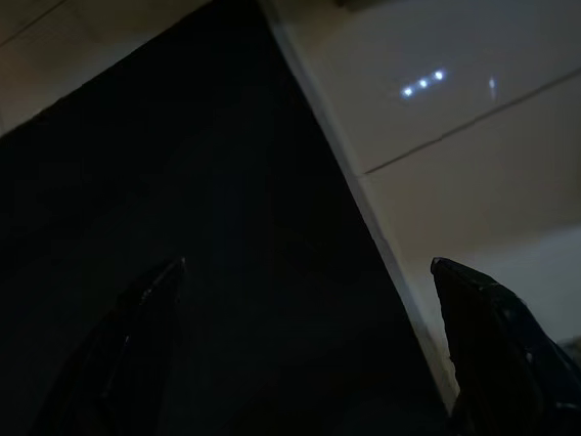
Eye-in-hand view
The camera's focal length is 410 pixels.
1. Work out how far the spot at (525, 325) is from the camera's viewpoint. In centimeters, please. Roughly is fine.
8
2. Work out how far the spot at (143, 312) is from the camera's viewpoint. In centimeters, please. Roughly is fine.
8
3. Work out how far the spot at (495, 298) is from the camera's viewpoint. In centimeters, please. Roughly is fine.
9
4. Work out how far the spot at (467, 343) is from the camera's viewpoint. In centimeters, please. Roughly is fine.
9
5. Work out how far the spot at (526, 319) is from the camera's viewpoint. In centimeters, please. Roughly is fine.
8
